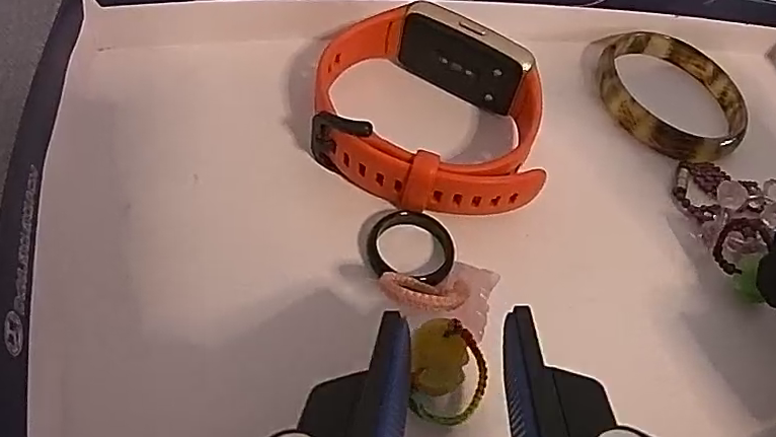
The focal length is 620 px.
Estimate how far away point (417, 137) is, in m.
0.18
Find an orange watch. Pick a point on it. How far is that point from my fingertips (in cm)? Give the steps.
Where the fingertips would meet: at (453, 332), depth ≈ 13.1 cm
Orange watch: at (458, 55), depth ≈ 18.8 cm
Forward = object depth - fingertip depth = 18.8 - 13.1 = 5.7 cm
Right of the fingertips ≈ 0.1 cm
Down from the fingertips ≈ -7.0 cm
Straight-line distance = sqrt(forward^2 + right^2 + down^2) = sqrt(5.7^2 + 0.1^2 + (-7.0)^2) = 9.0 cm
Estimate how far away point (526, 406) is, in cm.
9.1
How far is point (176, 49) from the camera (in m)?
0.18
